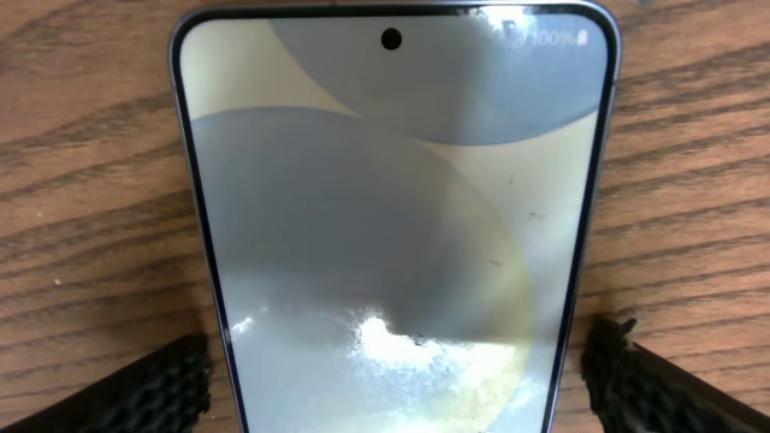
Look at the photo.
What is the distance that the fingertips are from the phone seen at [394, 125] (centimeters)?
The phone is 5.5 cm away.
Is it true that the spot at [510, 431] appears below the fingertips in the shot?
Yes.
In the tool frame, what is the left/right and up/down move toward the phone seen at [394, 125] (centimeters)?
You'd move 0.3 cm to the right and 5.5 cm up.
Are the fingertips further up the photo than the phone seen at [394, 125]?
No.
